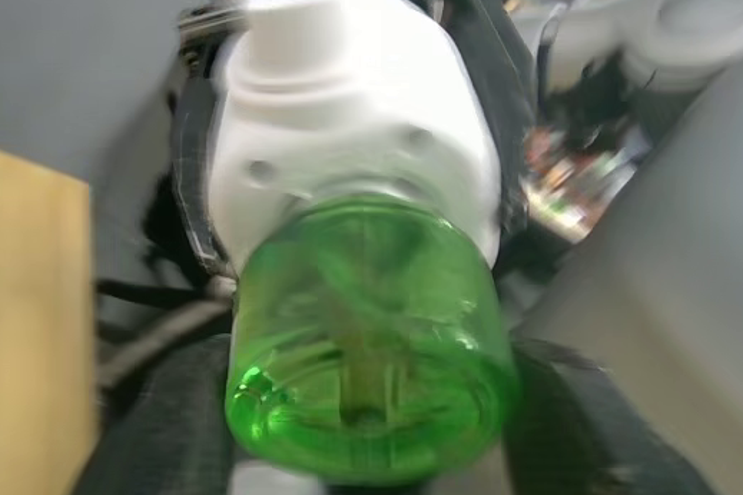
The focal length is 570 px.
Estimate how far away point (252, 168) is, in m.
0.09
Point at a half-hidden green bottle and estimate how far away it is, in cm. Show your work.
Position in the image: (361, 411)
Opposite edges: (362, 483), (393, 197)
Size in pixels = √((393 − 362)² + (483 − 197)²) = 288 px
Real size ≈ 4.3 cm
Distance = focal length × real size ÷ size in pixels = 570 × 4.3 ÷ 288 = 8.5 cm
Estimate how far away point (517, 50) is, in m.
0.12
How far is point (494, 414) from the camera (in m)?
0.08
